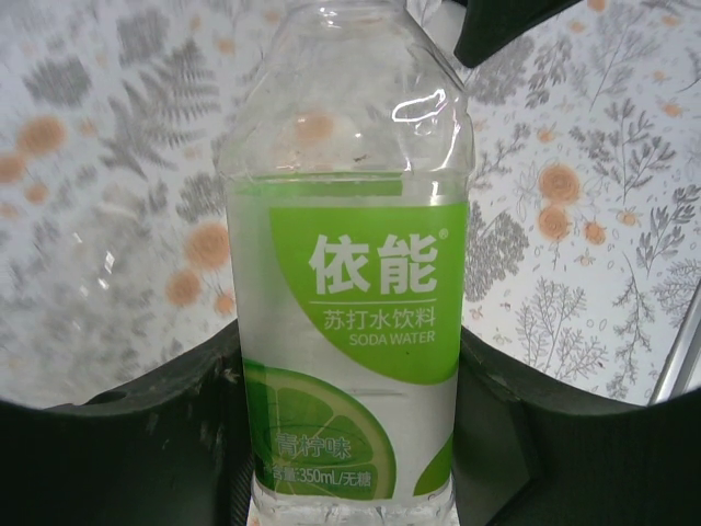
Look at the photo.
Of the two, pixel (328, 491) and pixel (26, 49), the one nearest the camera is pixel (328, 491).
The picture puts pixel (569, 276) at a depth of 37.7 cm.
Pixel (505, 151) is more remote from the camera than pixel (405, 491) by 30.8 cm.
